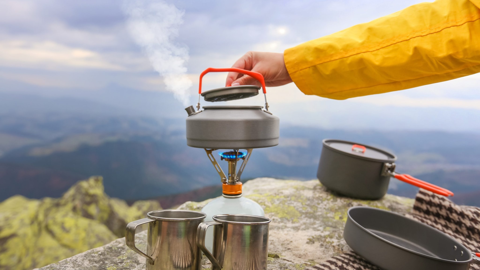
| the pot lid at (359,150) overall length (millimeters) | 177 |
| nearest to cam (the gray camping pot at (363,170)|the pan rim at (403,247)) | pan rim |
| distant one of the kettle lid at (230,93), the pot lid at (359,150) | pot lid |
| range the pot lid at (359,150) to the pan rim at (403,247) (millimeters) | 380 |
